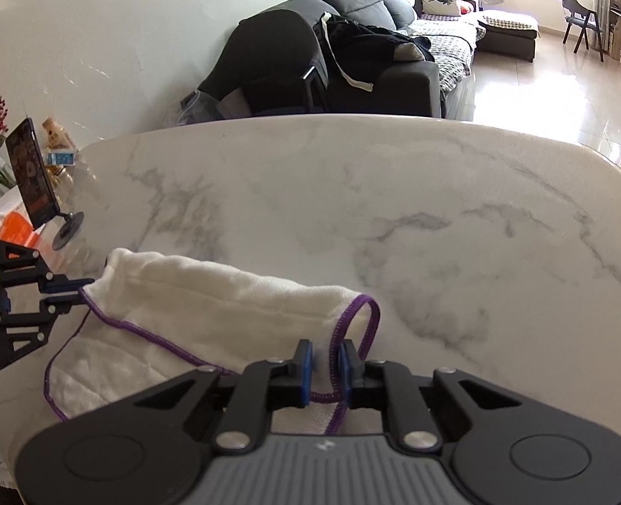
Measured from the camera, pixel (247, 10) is 114 cm away.
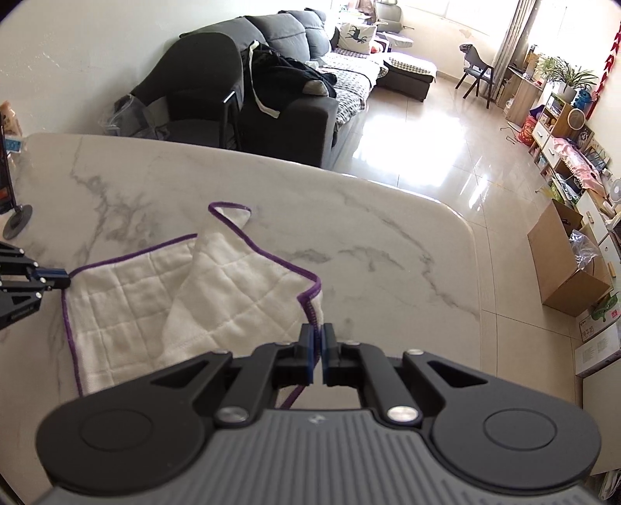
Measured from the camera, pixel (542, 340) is 109 cm away.
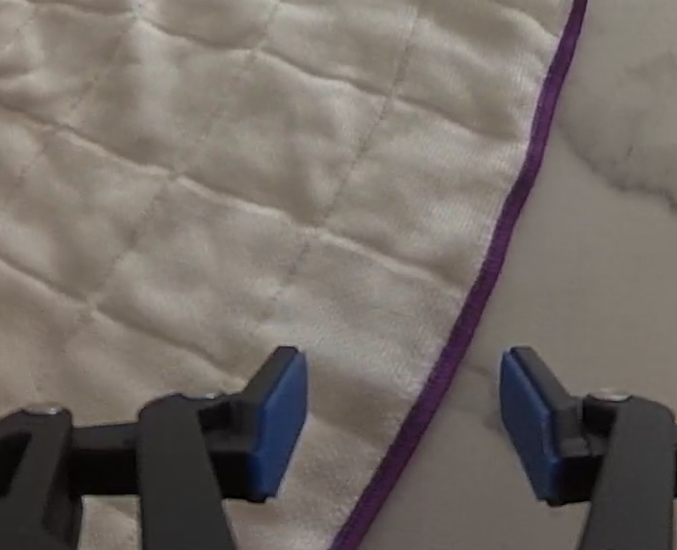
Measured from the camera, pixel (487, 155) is 21 cm away.
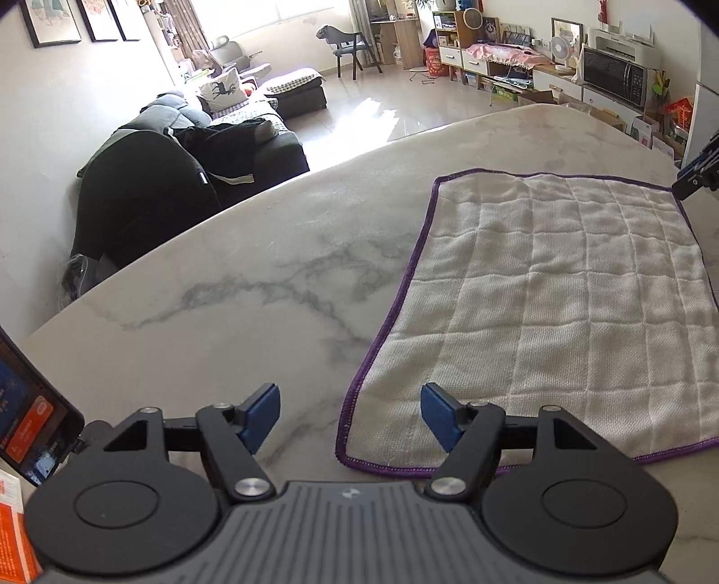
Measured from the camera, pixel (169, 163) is 77 cm away.
